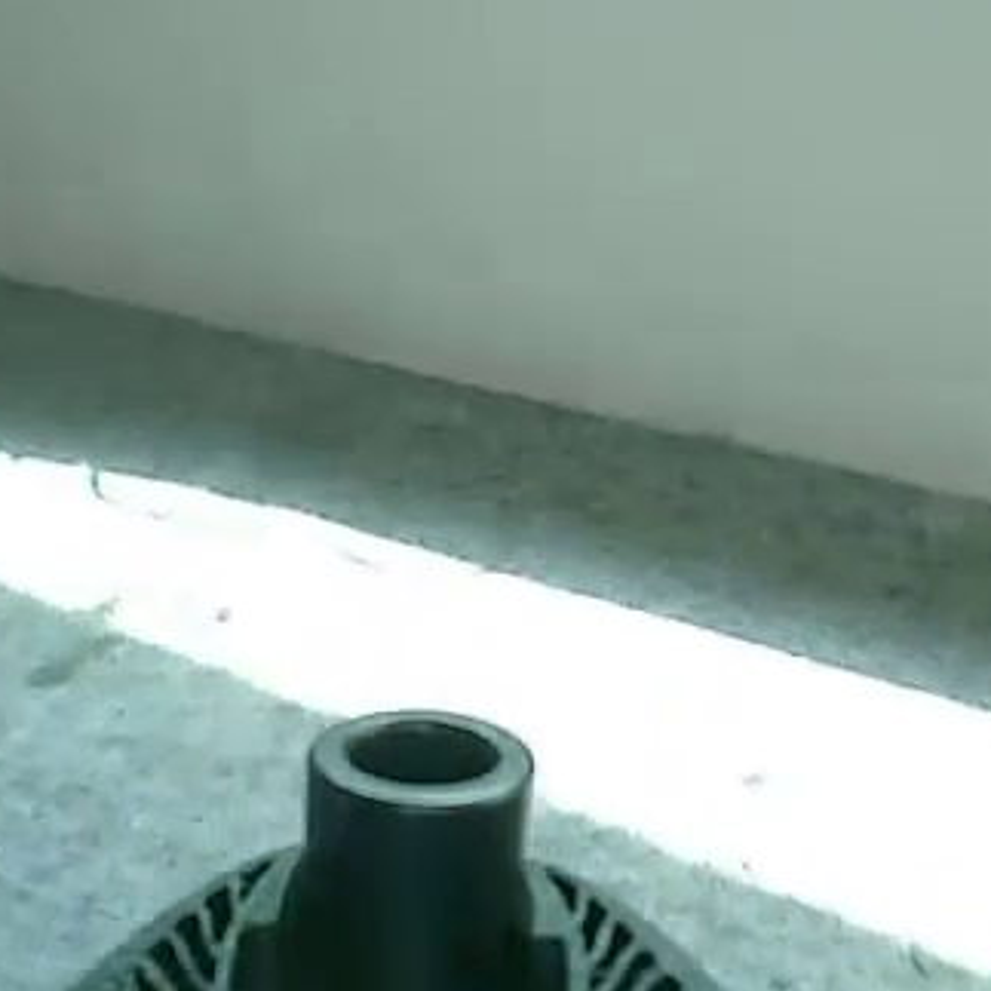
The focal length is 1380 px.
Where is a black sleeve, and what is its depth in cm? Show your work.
Location: (409, 918)
Endpoints: (280, 947), (532, 939)
Apparent size = √((532 - 280)² + (947 - 939)²) = 252 px
Actual size ≈ 2.1 cm
Depth = focal length · actual size / apparent size = 1380 · 2.1 / 252 = 11.5 cm
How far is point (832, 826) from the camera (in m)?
0.327
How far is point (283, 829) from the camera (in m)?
0.325
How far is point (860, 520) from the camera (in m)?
0.450
